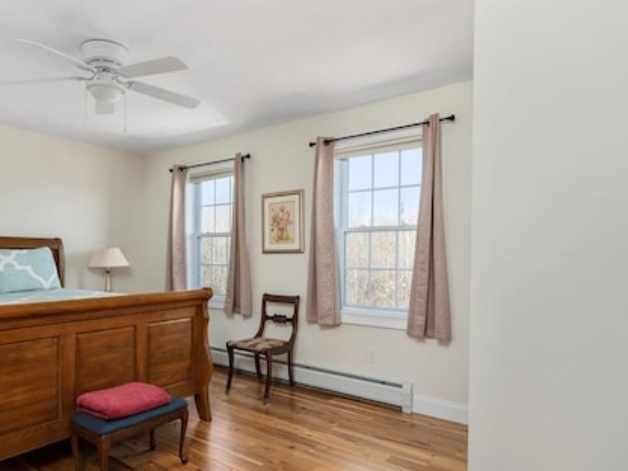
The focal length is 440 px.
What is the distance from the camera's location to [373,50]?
9.35ft

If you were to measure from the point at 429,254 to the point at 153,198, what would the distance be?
3.41 meters

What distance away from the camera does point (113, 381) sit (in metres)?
2.50

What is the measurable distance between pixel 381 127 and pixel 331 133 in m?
0.45

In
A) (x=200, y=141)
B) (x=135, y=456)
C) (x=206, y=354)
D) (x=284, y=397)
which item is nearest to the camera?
(x=135, y=456)

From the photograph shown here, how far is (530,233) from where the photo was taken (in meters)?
2.12

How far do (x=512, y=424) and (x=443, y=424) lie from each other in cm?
119

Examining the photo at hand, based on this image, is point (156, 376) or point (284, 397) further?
point (284, 397)

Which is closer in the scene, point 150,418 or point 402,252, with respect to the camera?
point 150,418

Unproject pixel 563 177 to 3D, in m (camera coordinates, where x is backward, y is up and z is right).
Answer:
(-2.08, 0.24, 1.05)

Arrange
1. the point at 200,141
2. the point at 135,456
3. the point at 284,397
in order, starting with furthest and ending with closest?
1. the point at 200,141
2. the point at 284,397
3. the point at 135,456

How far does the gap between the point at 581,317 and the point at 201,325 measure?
2236mm

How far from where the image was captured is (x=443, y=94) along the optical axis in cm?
348

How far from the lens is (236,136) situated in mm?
4568

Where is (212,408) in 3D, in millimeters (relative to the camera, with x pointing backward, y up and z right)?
(-3283, -1345, -799)

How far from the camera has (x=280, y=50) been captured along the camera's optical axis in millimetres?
2776

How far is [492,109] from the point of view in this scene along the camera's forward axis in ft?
7.30

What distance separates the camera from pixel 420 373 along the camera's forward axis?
346 cm

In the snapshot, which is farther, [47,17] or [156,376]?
[156,376]

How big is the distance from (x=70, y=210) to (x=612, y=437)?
4785 millimetres

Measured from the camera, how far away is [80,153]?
4670 millimetres

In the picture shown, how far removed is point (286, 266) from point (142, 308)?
169 centimetres

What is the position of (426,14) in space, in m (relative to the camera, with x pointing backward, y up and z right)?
(-2.47, 1.14, 0.56)
